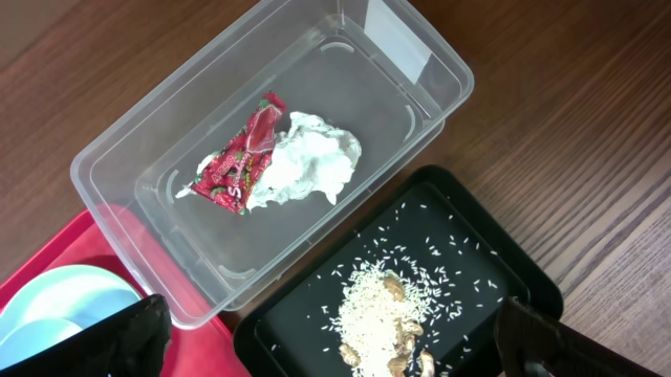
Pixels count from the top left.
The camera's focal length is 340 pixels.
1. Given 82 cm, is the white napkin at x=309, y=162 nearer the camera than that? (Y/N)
Y
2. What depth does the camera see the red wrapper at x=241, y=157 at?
approx. 34.7 cm
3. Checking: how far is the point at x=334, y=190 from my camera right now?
approx. 36.2 cm
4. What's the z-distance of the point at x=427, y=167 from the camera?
approx. 35.4 cm
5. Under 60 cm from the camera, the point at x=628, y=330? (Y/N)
Y
